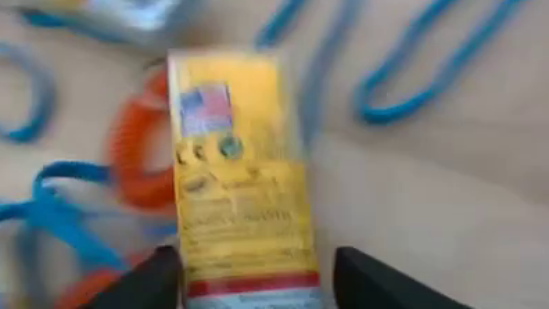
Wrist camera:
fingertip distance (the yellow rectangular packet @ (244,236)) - 0.5 in
